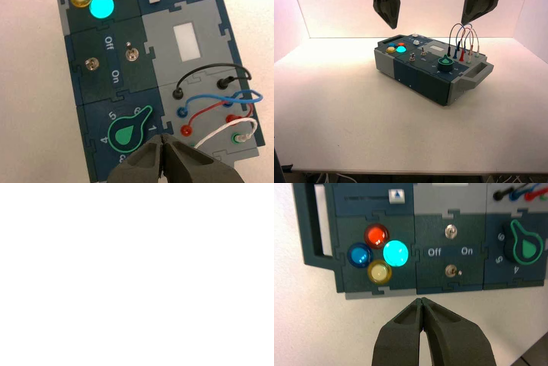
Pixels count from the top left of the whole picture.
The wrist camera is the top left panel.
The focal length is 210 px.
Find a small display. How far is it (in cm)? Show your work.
Pixel: (187, 41)
Edges: (182, 24), (191, 59)
Apparent span = √((191 - 182)² + (59 - 24)²) = 36 px
True span ≈ 4.8 cm
Distance = focal length · true span / apparent span = 210 · 4.8 / 36 = 28.0 cm
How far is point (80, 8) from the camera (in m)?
0.287
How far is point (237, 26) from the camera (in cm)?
35.5
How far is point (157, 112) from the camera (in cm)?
26.3
